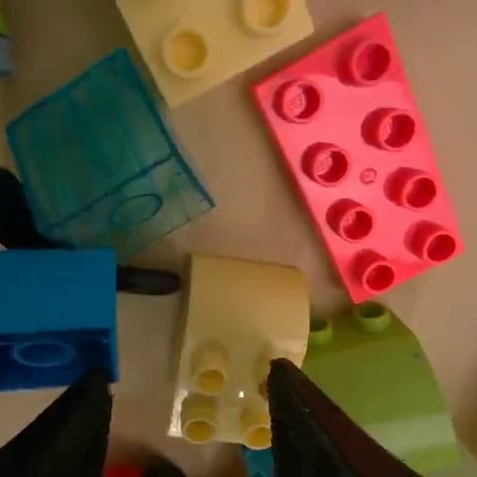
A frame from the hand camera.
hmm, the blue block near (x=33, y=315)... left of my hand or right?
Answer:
left
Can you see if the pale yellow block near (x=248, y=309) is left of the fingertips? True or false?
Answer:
False.
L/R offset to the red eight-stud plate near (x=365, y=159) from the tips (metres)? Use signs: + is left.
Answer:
-0.041
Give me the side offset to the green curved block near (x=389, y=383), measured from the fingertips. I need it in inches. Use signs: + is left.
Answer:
-2.0
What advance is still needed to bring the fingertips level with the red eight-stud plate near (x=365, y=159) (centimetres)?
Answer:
2.1
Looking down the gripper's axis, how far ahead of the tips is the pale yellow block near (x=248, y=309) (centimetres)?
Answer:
0.9
